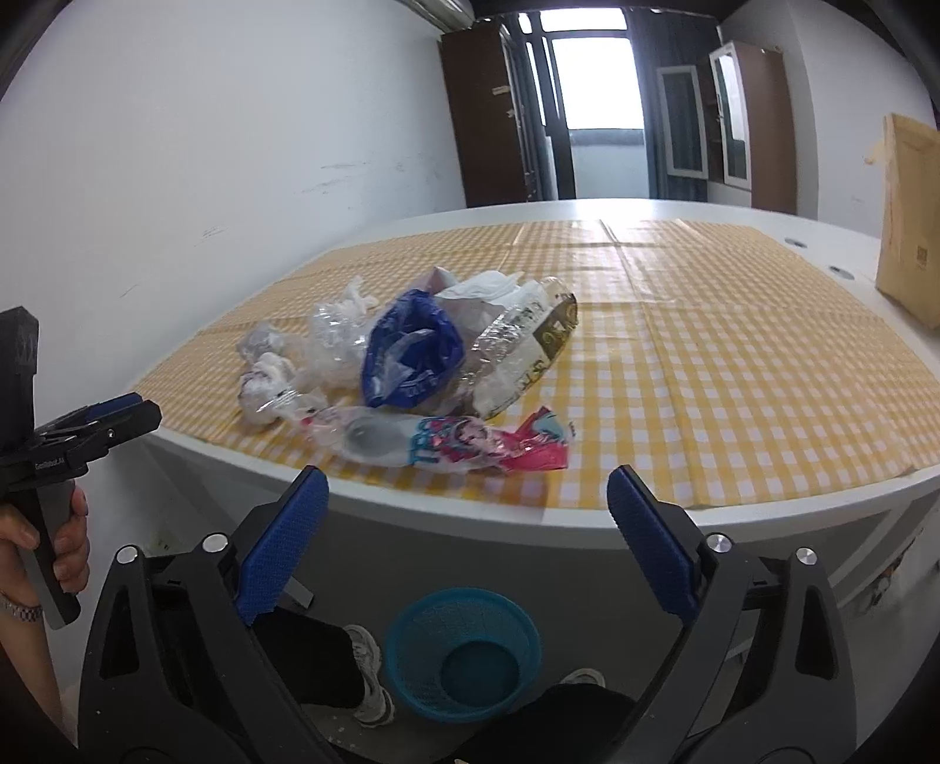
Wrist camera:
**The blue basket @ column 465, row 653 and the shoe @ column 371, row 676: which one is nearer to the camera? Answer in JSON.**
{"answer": "shoe"}

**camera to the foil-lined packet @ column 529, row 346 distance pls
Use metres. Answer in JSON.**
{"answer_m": 0.272}

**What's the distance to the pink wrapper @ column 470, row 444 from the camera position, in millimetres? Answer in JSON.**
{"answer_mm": 197}

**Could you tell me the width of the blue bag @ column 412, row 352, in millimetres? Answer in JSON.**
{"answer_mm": 87}

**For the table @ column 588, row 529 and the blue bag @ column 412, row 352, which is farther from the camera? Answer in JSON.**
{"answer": "blue bag"}

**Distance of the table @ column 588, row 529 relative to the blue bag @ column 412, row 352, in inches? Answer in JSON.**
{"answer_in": 6.2}

